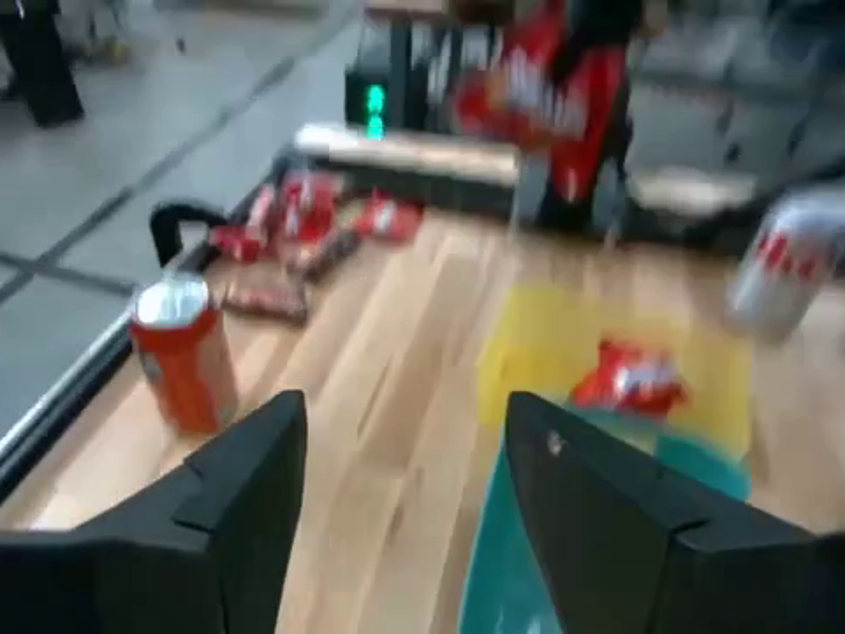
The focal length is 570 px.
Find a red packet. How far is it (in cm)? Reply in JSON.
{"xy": [632, 384], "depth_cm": 44.6}
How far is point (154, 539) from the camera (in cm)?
5.6
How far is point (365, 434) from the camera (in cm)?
46.5
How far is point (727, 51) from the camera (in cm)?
311.1
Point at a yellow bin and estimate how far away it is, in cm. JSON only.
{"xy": [555, 324], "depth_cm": 50.2}
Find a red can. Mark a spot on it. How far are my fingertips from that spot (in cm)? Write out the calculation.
Where the fingertips would meet: pixel (414, 421), depth ≈ 11.0 cm
Red can: pixel (178, 337), depth ≈ 38.8 cm
Ahead = object depth - fingertip depth = 38.8 - 11.0 = 27.8 cm
Right of the fingertips ≈ -13.4 cm
Down from the fingertips ≈ -0.9 cm
Straight-line distance = √(ahead² + right² + down²) = √(27.8² + (-13.4)² + (-0.9)²) = 30.9 cm
